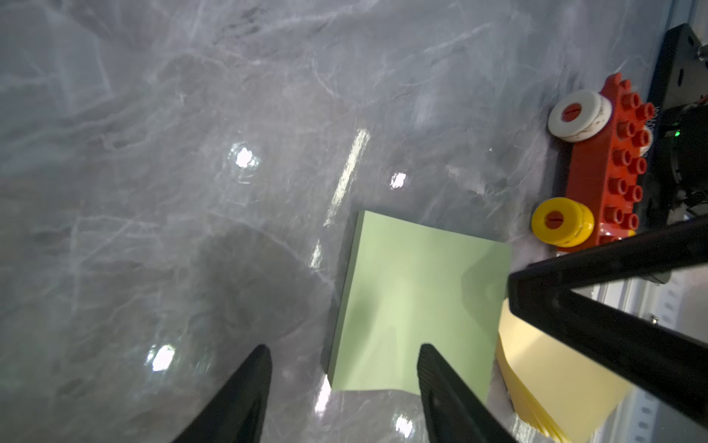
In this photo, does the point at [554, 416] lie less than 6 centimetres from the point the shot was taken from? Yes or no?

No.

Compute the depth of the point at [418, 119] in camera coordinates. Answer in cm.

About 13.4 centimetres.

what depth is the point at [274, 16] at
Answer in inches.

Roughly 4.3 inches.

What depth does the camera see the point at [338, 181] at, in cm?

I'd say 12.0 centimetres.

